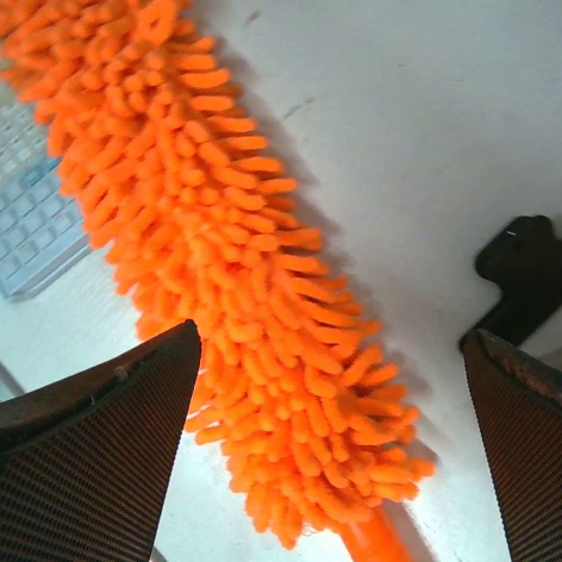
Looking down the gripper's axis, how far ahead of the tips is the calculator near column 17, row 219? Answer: About 0.099 m along the axis.
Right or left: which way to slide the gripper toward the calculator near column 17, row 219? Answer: It's left for the calculator near column 17, row 219.
